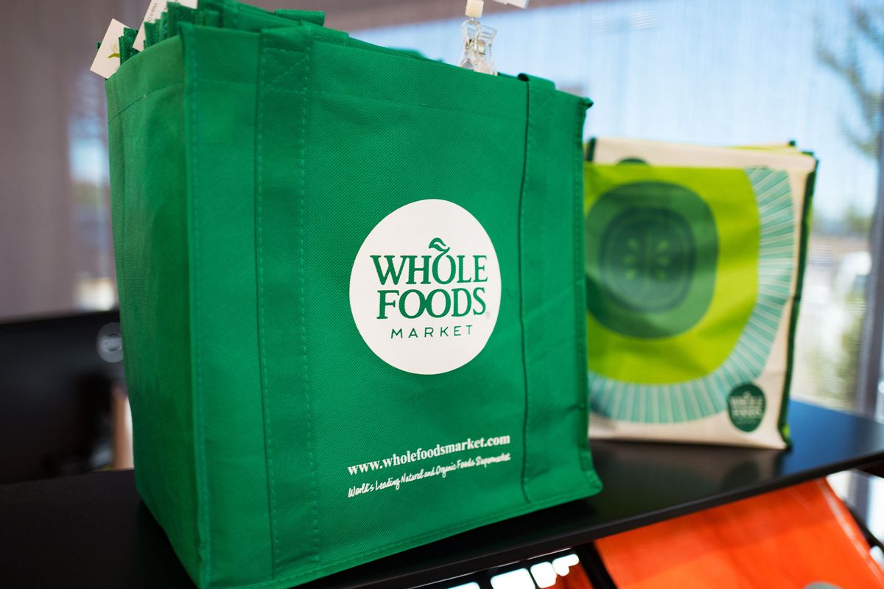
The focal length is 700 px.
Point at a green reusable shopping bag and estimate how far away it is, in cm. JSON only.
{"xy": [693, 291], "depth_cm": 79.9}
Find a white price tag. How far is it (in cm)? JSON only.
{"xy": [109, 51], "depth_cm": 57.7}
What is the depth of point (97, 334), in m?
1.003
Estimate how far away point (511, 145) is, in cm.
58.1
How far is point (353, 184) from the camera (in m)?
0.500
